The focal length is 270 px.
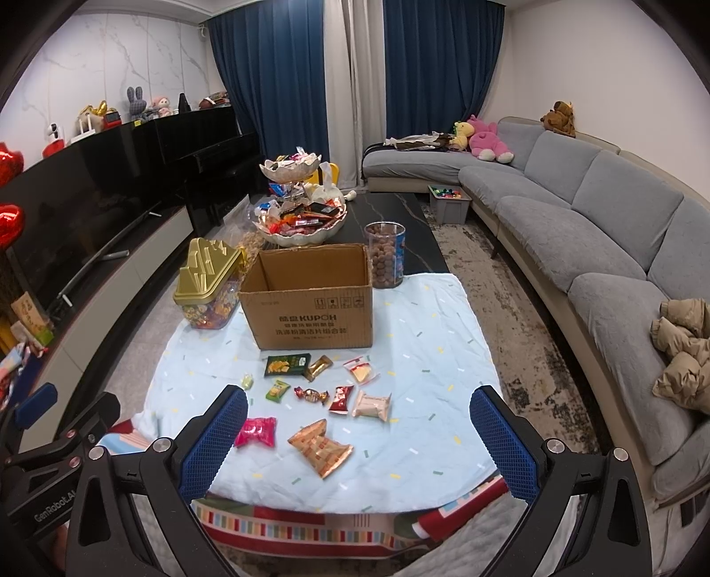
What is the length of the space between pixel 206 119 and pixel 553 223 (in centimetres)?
271.5

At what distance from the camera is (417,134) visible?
2339 mm

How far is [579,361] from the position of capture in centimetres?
73.0

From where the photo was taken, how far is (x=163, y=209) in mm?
1558

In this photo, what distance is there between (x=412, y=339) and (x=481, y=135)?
238.1 centimetres

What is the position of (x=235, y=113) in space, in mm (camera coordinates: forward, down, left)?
(2168, -2052, 1318)

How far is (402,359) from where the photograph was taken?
50.8 cm

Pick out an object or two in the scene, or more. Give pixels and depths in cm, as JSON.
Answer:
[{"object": "orange cracker pack", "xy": [320, 447], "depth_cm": 35.0}, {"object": "pale pink pack", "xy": [372, 405], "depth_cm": 41.0}, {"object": "red packet", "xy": [341, 398], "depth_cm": 43.2}, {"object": "magenta pack", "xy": [255, 432], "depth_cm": 37.5}, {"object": "twisted candy", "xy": [312, 394], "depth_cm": 43.8}, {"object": "gold-wrapped candy", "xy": [317, 367], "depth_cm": 49.3}]

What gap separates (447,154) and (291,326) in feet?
6.99

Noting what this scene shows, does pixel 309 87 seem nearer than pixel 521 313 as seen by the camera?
No

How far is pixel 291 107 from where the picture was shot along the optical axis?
2.09 m

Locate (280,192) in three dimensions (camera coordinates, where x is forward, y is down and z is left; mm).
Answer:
(1071, -486, 340)

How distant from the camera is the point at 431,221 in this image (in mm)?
1875

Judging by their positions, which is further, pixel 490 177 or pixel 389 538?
pixel 490 177

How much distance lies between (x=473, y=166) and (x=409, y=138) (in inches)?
28.20

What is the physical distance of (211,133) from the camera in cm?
190.7

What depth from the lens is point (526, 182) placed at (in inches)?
59.15

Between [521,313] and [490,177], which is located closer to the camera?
[521,313]
